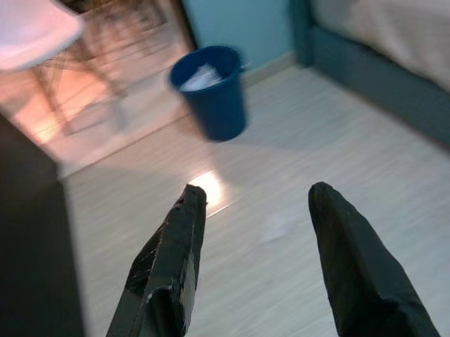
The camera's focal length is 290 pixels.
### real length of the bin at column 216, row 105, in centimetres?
36.2 cm

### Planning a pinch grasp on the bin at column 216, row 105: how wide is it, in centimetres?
21.7 cm

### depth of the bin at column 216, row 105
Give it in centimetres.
102.4 cm

